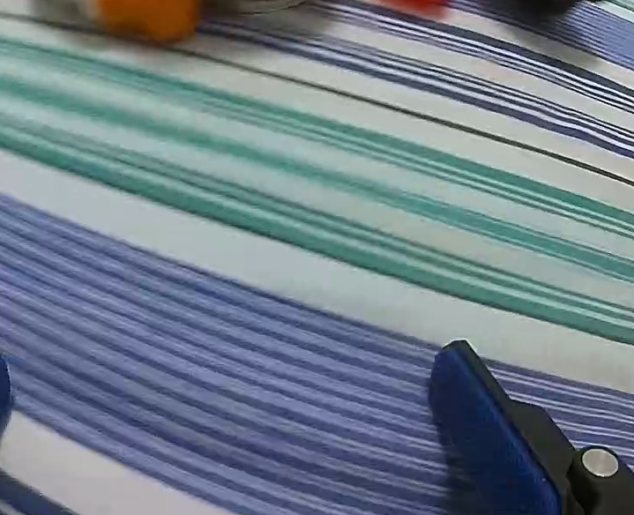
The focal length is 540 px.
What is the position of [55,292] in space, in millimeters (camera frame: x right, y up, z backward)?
(-64, -10, -123)

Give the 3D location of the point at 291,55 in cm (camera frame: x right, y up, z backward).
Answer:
(-0.8, 7.0, -18.0)

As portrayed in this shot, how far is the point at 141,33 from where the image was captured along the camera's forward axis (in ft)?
0.568

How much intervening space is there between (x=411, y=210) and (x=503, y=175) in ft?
0.121

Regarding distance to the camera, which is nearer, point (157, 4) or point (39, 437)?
point (39, 437)

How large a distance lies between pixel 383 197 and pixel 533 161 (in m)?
0.057

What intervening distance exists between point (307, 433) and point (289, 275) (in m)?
0.040

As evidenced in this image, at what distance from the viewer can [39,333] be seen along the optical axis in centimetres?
11.6

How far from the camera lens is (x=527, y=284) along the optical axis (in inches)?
5.55

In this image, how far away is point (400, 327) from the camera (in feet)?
0.427

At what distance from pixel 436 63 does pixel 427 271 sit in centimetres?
8.9

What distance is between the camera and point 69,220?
5.28 inches

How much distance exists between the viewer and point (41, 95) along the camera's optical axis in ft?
0.516

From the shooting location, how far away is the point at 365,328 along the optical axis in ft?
0.423

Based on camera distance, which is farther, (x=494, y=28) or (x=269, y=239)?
(x=494, y=28)

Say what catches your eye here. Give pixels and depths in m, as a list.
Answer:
- striped tablecloth (136,235): 0.134 m

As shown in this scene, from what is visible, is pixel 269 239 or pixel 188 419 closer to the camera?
pixel 188 419

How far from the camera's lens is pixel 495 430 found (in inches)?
3.62
